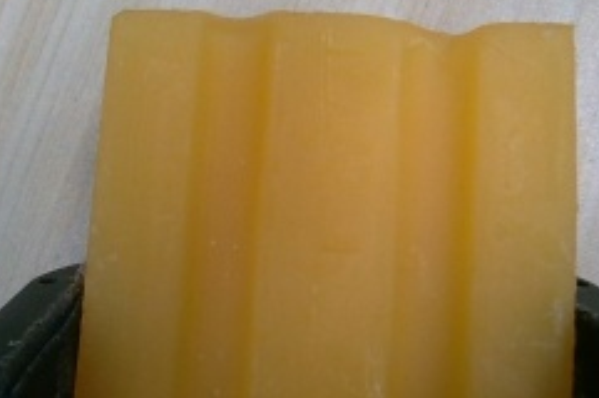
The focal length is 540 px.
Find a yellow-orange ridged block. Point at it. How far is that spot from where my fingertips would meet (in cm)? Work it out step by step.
Where the fingertips would meet: at (302, 297), depth ~ 11.4 cm
Yellow-orange ridged block: at (324, 287), depth ~ 7.9 cm
Ahead = object depth - fingertip depth = 7.9 - 11.4 = -3.5 cm
Right of the fingertips ~ 0.0 cm
Down from the fingertips ~ -0.4 cm
Distance = sqrt(ahead**2 + right**2 + down**2) = sqrt((-3.5)**2 + 0.0**2 + (-0.4)**2) = 3.5 cm
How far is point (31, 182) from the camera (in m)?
0.11
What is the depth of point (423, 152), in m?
0.08
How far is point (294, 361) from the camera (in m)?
0.07
